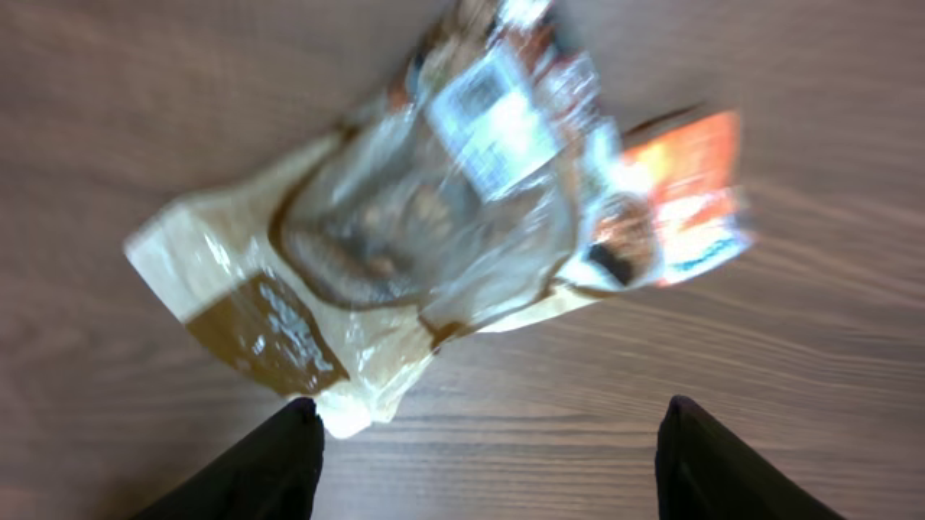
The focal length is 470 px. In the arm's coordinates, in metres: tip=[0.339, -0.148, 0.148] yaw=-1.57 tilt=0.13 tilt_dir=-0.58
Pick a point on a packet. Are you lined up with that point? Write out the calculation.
Packet: pixel (460, 217)
Spot straight below the gripper: (443, 240)
Gap right in the picture ≈ 0.007 m
Gap up in the picture ≈ 0.010 m
Picture right, in the arm's axes = (cos(yaw), sin(yaw)) = (cos(-1.57), sin(-1.57)) = (0.001, -1.000)
Picture up, in the arm's axes = (-sin(yaw), cos(yaw)) = (1.000, 0.001)
Move = gap right × picture right + gap up × picture up = 0.007 × (0.001, -1.000) + 0.010 × (1.000, 0.001) = (0.010, -0.007) m
Goal = tip + move = (0.339, -0.148) + (0.010, -0.007) = (0.349, -0.155) m
Distance to move = √(0.010² + (-0.007)²) = 0.012 m
Lined up (within 0.02 m)? 0.012 < 0.02, so yes
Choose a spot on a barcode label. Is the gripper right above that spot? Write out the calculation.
Barcode label: pixel (486, 120)
Spot straight below the gripper: (443, 240)
Gap right in the picture ≈ 0.018 m
Gap up in the picture ≈ 0.053 m
Picture right, in the arm's axes = (cos(yaw), sin(yaw)) = (cos(-1.57), sin(-1.57)) = (0.001, -1.000)
Picture up, in the arm's axes = (-sin(yaw), cos(yaw)) = (1.000, 0.001)
Move = gap right × picture right + gap up × picture up = 0.018 × (0.001, -1.000) + 0.053 × (1.000, 0.001) = (0.053, -0.018) m
Goal = tip + move = (0.339, -0.148) + (0.053, -0.018) = (0.392, -0.166) m
Distance to move = √(0.053² + (-0.018)²) = 0.056 m
Lined up (within 0.02 m)? 0.056 ≥ 0.02, so no
